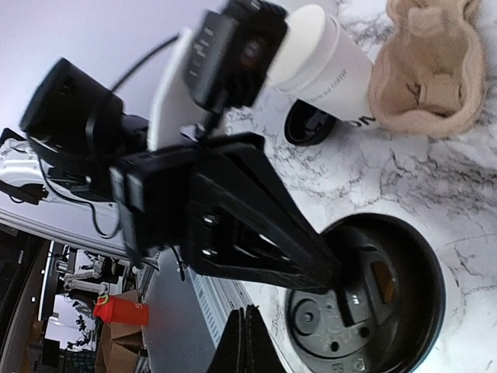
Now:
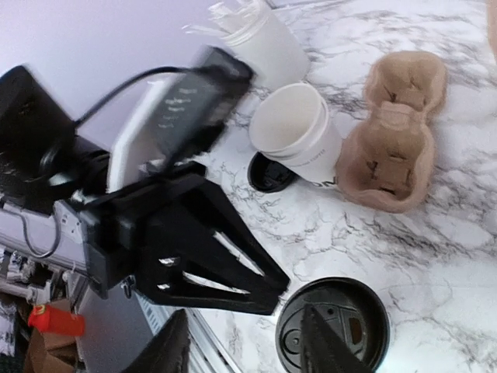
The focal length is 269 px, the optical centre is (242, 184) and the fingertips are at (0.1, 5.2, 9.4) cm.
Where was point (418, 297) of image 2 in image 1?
[492, 253]
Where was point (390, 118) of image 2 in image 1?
[419, 23]
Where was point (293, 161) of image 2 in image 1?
[312, 90]
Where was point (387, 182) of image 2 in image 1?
[436, 105]
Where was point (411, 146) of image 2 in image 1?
[455, 55]
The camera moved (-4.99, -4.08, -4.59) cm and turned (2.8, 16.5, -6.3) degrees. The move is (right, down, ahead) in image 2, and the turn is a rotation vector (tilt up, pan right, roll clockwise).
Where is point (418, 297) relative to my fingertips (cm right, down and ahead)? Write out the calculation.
In image 1: (492, 253)
Lens distortion: too large to triangulate
Depth by eye ≈ 21.5 cm
Right of the camera ≈ 17.8 cm
Down from the camera ≈ 11.4 cm
From the fingertips = (right, down, depth) − fingertips = (17.8, 11.4, 21.5) − (0.1, 5.2, 9.4) = (17.7, 6.2, 12.1) cm
Is that point where the fingertips would close? no
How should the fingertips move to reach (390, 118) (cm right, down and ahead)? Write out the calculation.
In image 1: (419, 23)
Lens distortion: too large to triangulate
Depth by eye ≈ 25.6 cm
Right of the camera ≈ 16.1 cm
Down from the camera ≈ -7.2 cm
From the fingertips = (right, down, depth) − fingertips = (16.1, -7.2, 25.6) − (0.1, 5.2, 9.4) = (16.0, -12.4, 16.2) cm
Is that point where the fingertips would close? no
